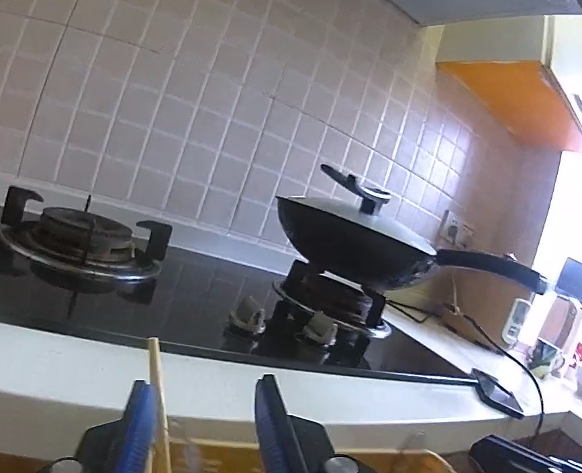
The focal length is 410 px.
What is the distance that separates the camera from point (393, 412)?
1.235 feet

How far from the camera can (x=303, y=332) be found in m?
0.476

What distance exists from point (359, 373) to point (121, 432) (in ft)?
1.271

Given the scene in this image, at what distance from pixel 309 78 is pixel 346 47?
13.9 centimetres

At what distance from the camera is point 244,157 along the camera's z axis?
85.8cm

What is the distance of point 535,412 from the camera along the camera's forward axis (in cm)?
57.0

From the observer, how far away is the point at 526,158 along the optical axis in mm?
1324

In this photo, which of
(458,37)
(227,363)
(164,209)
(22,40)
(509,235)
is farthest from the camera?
(509,235)

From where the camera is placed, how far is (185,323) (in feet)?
1.272

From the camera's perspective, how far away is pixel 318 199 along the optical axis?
68.0 cm

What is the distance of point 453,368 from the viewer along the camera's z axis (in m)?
0.614

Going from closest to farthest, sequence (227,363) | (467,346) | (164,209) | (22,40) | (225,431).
(225,431)
(227,363)
(22,40)
(164,209)
(467,346)

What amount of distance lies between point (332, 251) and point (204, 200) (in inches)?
13.39

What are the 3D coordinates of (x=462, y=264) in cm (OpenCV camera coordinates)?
(23.9, 3.1, 53.7)

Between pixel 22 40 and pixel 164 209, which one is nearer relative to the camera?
pixel 22 40

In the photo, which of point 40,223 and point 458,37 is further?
point 458,37

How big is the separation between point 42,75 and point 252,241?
559 mm

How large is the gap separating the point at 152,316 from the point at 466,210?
1.149 meters

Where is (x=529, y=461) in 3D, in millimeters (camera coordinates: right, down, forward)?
(126, 103, 158)

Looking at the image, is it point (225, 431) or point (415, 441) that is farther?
point (415, 441)

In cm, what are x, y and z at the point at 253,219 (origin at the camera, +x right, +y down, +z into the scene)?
(-8.2, -3.8, 90.2)

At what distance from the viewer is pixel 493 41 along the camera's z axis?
90.9 centimetres

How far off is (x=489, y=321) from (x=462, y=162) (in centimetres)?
48.6
